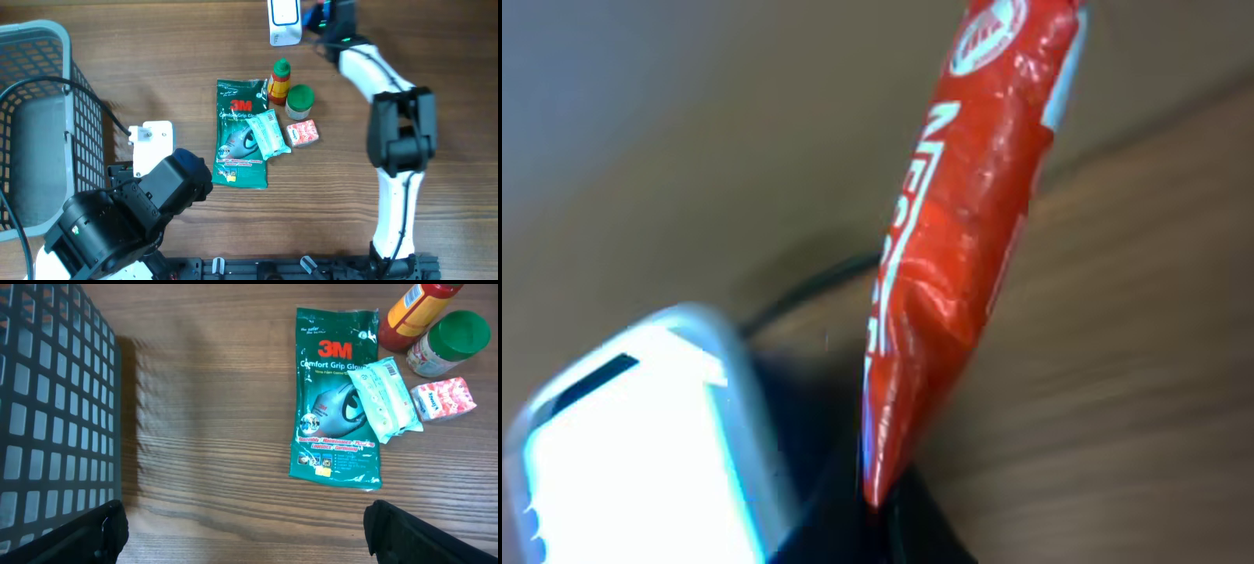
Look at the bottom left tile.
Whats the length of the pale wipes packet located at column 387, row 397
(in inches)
Approx. 4.5 inches.
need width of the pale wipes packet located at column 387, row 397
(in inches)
Approx. 2.9 inches.
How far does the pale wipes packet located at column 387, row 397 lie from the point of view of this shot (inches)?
Approx. 14.6 inches.
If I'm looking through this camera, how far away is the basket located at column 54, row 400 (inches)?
Approx. 10.0 inches.
